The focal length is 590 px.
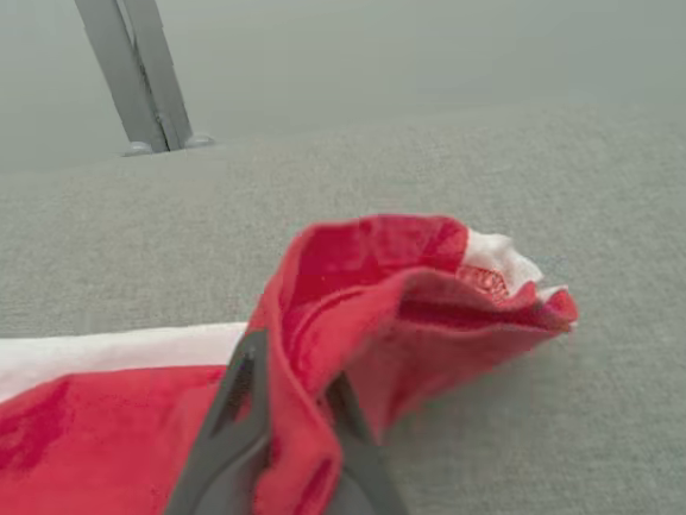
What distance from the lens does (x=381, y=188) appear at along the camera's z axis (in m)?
0.291

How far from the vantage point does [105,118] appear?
0.639 metres

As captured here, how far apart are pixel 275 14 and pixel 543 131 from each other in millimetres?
362

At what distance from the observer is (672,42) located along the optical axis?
64.6 centimetres

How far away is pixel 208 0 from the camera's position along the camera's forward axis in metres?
0.577

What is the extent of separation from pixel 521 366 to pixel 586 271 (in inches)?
2.20

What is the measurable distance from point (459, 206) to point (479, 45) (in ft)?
1.356

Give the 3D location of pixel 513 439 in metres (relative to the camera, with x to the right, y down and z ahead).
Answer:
(0.050, 0.054, 0.179)

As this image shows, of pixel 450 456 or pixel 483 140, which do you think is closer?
pixel 450 456

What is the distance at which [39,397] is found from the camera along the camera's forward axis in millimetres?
162

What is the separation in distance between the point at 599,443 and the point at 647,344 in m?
0.045

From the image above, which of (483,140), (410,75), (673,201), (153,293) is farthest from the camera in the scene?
(410,75)

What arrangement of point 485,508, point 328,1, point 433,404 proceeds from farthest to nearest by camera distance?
point 328,1 > point 433,404 > point 485,508

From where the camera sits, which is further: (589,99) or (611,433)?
(589,99)

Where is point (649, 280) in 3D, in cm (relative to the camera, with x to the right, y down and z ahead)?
(11.0, 0.9, 22.8)

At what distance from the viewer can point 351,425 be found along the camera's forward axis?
0.081 m

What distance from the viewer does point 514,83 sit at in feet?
2.156

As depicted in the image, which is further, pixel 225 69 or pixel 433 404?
pixel 225 69

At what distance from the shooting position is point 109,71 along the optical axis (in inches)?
24.03

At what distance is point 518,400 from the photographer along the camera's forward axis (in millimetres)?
189

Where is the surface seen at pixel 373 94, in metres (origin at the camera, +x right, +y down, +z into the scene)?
(0.031, -0.173, 0.652)

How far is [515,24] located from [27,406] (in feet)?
1.950

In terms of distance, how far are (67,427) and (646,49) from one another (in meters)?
0.672
